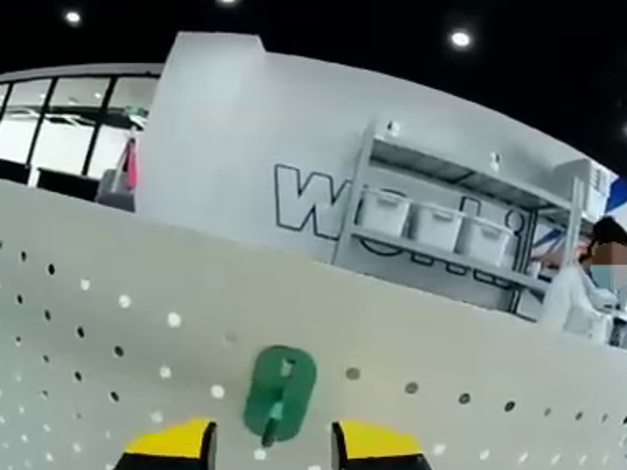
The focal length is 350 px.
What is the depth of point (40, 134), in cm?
342.3
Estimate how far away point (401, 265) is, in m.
2.388
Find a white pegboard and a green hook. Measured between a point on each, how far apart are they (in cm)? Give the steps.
White pegboard: pixel (37, 348), depth ≈ 16.1 cm
Green hook: pixel (278, 394), depth ≈ 13.7 cm
Offset across the image ≈ 13.6 cm
Depth offset = 16.1 - 13.7 = 2.4 cm
Straight-line distance = sqrt(offset across the image^2 + depth offset^2) = sqrt(13.6^2 + 2.4^2) = 13.8 cm
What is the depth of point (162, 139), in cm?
246.0
